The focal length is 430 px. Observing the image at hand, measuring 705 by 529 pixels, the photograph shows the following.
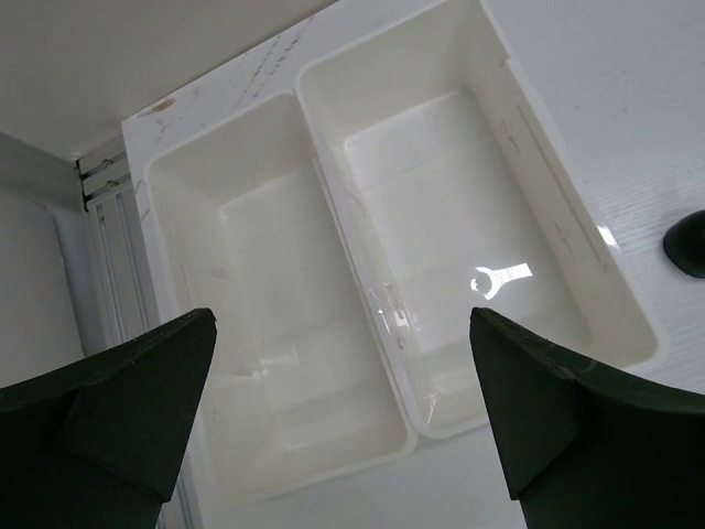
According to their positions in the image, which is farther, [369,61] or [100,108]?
[100,108]

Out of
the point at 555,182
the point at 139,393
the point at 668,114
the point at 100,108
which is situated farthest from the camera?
the point at 100,108

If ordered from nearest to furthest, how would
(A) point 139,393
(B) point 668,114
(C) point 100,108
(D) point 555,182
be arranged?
1. (A) point 139,393
2. (D) point 555,182
3. (B) point 668,114
4. (C) point 100,108

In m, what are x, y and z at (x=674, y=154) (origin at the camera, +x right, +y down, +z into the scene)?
(0.238, -0.087, 0.318)

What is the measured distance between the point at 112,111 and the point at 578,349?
509mm

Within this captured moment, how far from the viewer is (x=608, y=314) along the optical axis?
10.61 inches

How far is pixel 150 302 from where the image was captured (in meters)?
0.444

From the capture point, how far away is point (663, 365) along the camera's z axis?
0.297 meters

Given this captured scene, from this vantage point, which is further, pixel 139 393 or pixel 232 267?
pixel 232 267

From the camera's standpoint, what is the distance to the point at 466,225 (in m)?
0.348

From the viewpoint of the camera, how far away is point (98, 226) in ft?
1.598

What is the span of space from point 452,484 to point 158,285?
1.061 ft

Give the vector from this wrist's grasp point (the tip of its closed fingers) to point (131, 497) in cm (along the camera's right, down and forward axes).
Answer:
(-4.5, 3.5, -5.3)

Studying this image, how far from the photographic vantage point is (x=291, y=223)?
39.4 cm

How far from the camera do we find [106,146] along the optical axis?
1.646ft

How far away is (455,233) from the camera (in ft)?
1.145

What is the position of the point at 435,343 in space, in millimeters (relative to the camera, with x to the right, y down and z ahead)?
(62, 57, 337)

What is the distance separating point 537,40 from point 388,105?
0.455 feet

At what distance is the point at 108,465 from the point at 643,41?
1.436 feet

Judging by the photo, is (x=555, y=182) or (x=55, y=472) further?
(x=555, y=182)

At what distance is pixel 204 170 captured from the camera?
0.367 m

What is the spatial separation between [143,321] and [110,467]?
395 mm

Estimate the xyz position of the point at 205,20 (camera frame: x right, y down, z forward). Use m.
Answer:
(-0.142, -0.236, 0.403)

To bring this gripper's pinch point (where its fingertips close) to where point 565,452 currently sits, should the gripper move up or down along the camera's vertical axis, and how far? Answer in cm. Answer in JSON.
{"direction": "down", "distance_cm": 1.9}

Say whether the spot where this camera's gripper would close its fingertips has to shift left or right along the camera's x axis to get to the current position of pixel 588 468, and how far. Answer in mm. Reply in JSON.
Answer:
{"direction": "right", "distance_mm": 46}

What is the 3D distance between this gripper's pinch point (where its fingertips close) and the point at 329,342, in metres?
0.218

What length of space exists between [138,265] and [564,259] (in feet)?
1.349
